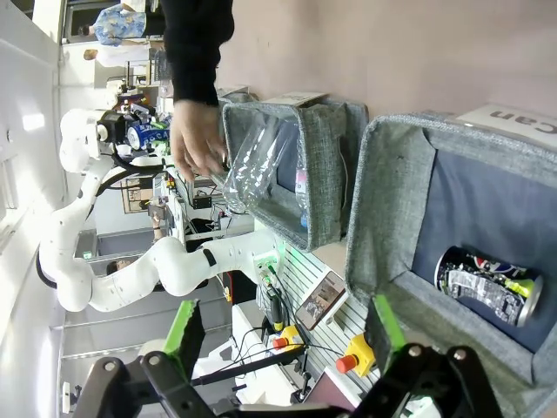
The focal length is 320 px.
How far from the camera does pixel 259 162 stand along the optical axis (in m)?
0.606

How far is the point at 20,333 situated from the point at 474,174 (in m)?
3.687

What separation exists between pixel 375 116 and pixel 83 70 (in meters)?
5.813

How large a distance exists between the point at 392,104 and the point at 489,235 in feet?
0.673

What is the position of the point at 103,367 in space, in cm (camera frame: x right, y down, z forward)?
(-5.8, 5.0, 8.5)

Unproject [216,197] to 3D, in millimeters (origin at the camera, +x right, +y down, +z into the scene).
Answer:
(-507, -147, 2525)

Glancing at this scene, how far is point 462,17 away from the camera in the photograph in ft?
0.822

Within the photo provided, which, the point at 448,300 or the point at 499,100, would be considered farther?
the point at 448,300

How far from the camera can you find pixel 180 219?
262.9 centimetres

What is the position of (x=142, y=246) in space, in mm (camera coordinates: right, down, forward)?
(-2521, 585, 5428)

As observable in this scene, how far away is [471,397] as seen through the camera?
0.069 m

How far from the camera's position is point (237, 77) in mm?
822

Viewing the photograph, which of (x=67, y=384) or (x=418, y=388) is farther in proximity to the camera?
(x=67, y=384)

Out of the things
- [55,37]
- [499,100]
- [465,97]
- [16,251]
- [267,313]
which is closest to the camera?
[499,100]

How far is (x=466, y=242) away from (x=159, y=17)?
14.136 feet

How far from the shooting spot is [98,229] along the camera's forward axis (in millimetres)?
5327

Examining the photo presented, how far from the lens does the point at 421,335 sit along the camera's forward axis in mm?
307

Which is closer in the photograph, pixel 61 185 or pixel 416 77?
pixel 416 77

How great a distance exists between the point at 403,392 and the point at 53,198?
17.715ft

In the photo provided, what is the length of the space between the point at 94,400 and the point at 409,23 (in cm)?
44.0

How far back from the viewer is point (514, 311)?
0.213 meters

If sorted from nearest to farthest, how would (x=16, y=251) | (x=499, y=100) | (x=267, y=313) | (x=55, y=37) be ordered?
1. (x=499, y=100)
2. (x=267, y=313)
3. (x=16, y=251)
4. (x=55, y=37)

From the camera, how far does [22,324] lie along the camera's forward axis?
2.356 meters
